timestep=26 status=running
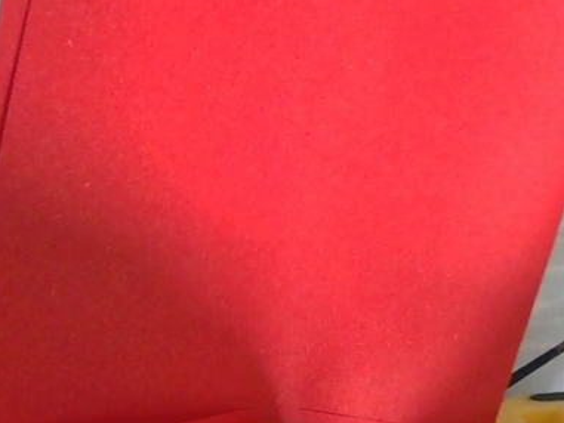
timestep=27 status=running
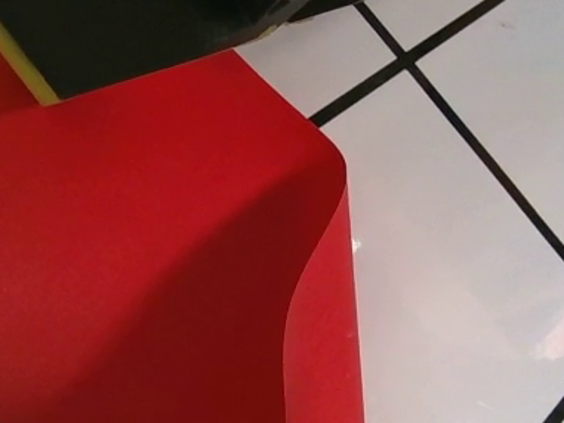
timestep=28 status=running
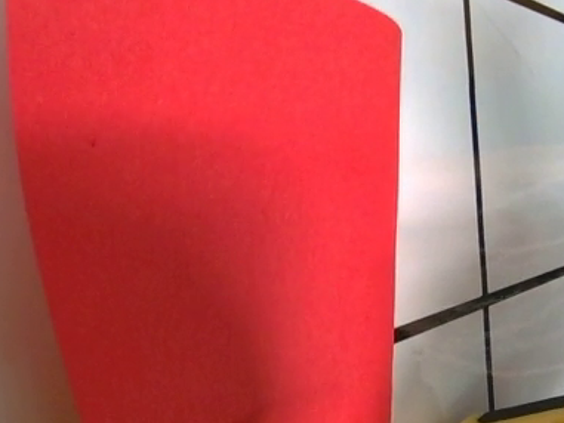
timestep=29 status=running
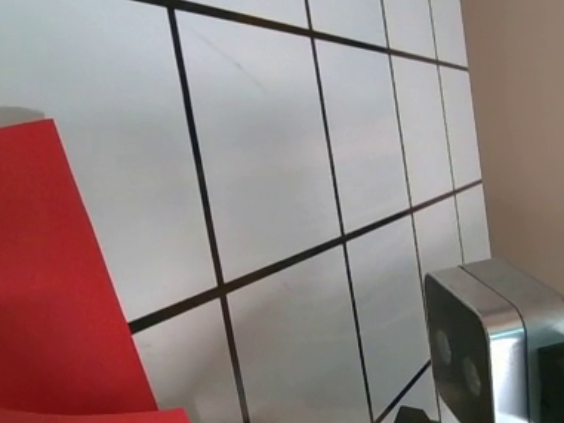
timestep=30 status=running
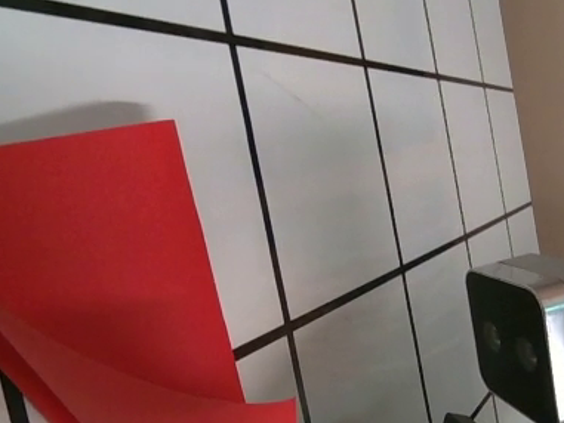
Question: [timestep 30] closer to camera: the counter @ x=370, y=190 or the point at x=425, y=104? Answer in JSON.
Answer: {"result": "counter @ x=370, y=190"}

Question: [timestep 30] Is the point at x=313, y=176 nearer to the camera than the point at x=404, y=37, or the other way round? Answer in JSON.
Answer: {"result": "point at x=313, y=176"}

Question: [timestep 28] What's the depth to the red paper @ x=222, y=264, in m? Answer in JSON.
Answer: {"result_m": 0.094}

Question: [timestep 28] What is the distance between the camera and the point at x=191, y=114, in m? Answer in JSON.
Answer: {"result_m": 0.091}

